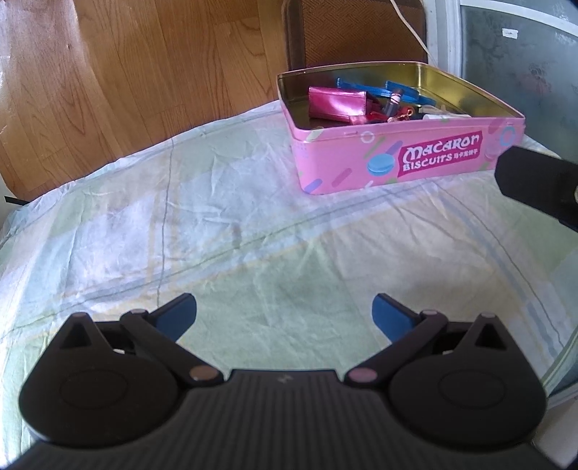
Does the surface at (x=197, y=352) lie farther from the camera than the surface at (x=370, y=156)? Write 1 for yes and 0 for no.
0

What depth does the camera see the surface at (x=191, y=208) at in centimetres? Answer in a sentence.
The surface at (x=191, y=208) has a depth from the camera of 28.5 cm.

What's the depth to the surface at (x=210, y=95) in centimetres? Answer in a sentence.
The estimated depth of the surface at (x=210, y=95) from the camera is 46.5 cm.

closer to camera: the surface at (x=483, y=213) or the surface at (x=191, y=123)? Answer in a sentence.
In the depth comparison of the surface at (x=483, y=213) and the surface at (x=191, y=123), the closer one is the surface at (x=483, y=213).

